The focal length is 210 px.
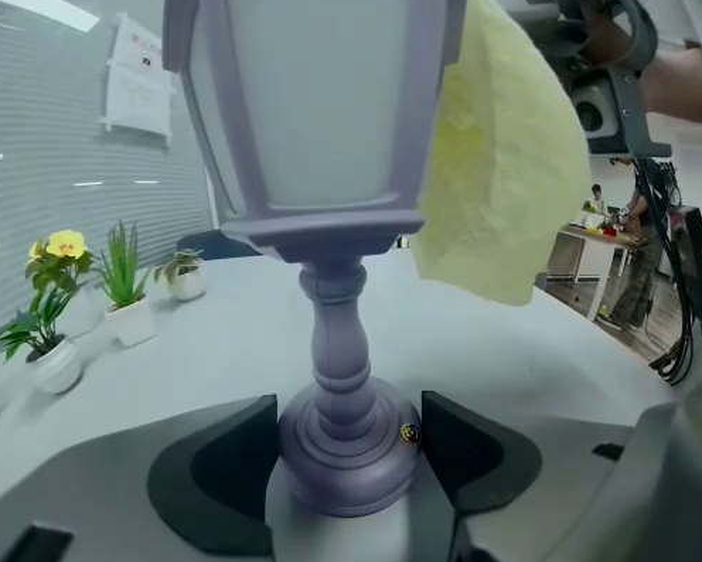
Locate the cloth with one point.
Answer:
[501,160]

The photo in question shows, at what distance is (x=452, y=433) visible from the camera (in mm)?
62

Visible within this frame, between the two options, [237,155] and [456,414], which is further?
[456,414]

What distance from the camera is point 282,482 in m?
0.070

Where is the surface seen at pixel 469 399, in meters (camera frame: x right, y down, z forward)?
(0.078, 0.078, 0.118)

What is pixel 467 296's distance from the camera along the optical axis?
10.16 inches

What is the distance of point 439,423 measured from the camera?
6.9 cm

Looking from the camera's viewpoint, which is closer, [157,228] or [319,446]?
[319,446]

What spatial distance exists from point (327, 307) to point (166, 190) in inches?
41.64

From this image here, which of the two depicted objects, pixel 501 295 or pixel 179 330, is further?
pixel 179 330

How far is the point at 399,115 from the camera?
37mm

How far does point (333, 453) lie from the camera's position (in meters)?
0.067

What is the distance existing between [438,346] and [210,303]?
0.299 m

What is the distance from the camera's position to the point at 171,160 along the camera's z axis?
0.694 metres

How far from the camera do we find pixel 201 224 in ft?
3.032

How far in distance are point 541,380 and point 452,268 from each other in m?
0.128

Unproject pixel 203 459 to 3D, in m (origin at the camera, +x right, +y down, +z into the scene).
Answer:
(-0.039, 0.047, 0.039)
